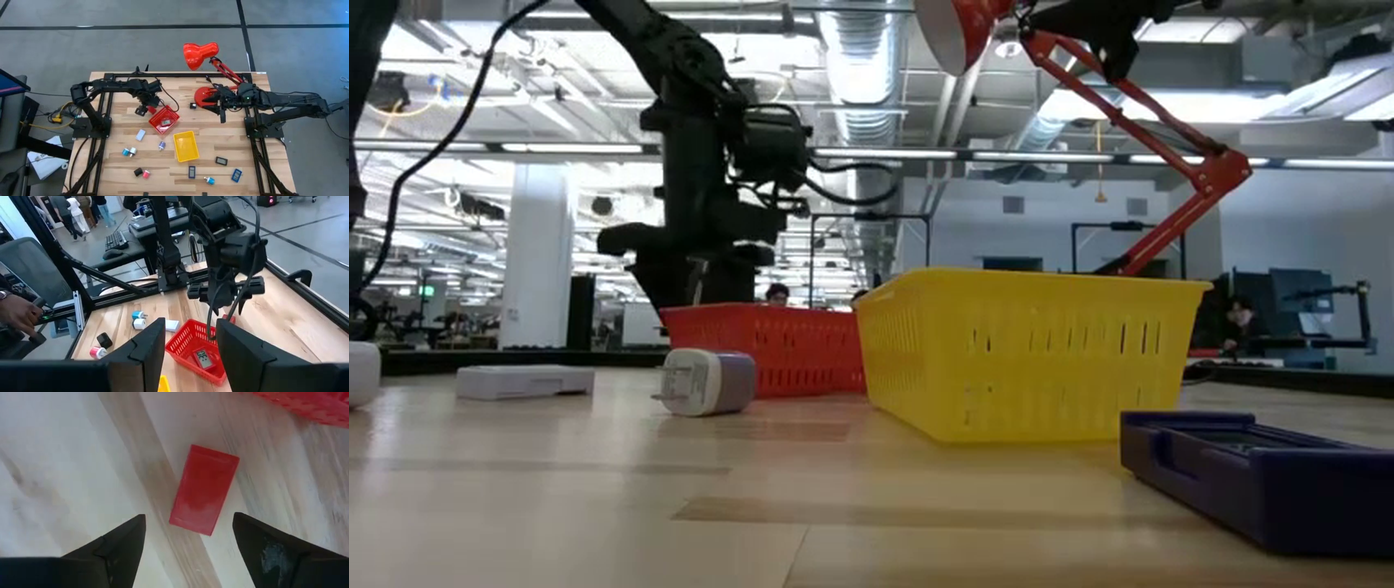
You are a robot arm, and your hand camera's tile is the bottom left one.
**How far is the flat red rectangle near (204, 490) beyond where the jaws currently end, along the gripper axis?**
2 cm

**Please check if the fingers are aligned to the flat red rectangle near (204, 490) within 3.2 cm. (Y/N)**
Y

